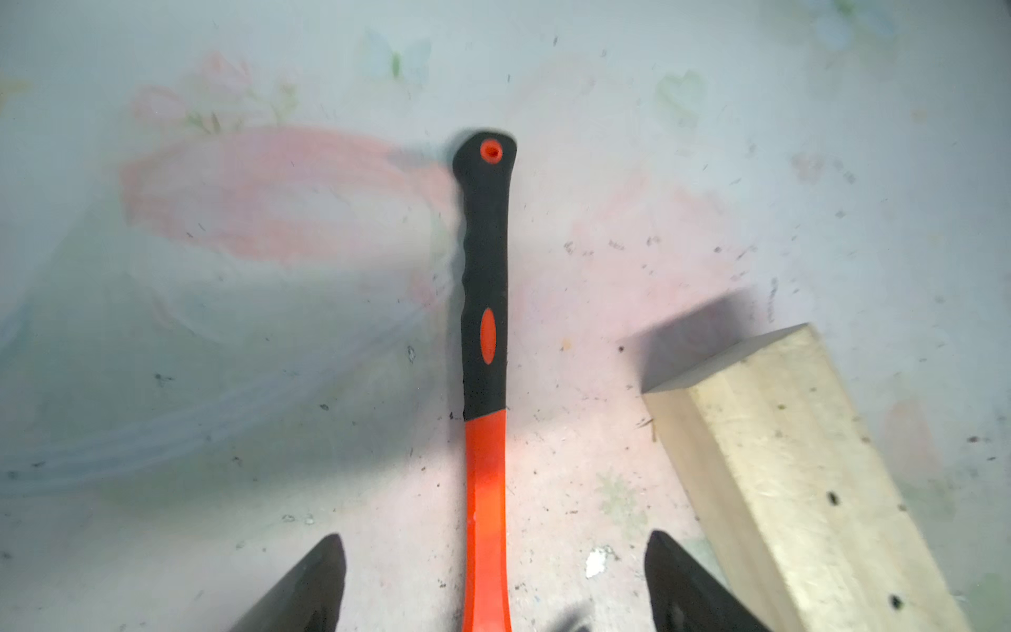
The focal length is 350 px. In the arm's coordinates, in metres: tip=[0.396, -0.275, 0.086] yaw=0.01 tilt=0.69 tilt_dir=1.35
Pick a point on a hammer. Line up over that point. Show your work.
Hammer: at (485, 383)
Going straight down, the gripper lands at: (464, 485)
Error right in the image ≈ 0.008 m
Error up in the image ≈ 0.045 m
Image right, in the arm's axes = (cos(yaw), sin(yaw)) = (cos(0.01), sin(0.01)) = (1.000, 0.010)
Image up, in the arm's axes = (-sin(yaw), cos(yaw)) = (-0.010, 1.000)
Move = error right × image right + error up × image up = 0.008 × (1.000, 0.010) + 0.045 × (-0.010, 1.000) = (0.008, 0.045) m
Target = tip + move = (0.396, -0.275) + (0.008, 0.045) = (0.404, -0.230) m
Distance to move = √(0.008² + 0.045²) = 0.046 m
Lined up already (within 0.02 m)? 0.046 ≥ 0.02, so no
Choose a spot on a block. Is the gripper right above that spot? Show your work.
Block: at (793, 492)
Going straight down, the gripper lands at: (464, 485)
Error right in the image ≈ 0.146 m
Error up in the image ≈ -0.002 m
Image right, in the arm's axes = (cos(yaw), sin(yaw)) = (cos(0.01), sin(0.01)) = (1.000, 0.010)
Image up, in the arm's axes = (-sin(yaw), cos(yaw)) = (-0.010, 1.000)
Move = error right × image right + error up × image up = 0.146 × (1.000, 0.010) + (-0.002) × (-0.010, 1.000) = (0.146, -0.001) m
Target = tip + move = (0.396, -0.275) + (0.146, -0.001) = (0.542, -0.276) m
Distance to move = √(0.146² + (-0.001)²) = 0.146 m
Lined up (within 0.02 m)? 0.146 ≥ 0.02, so no
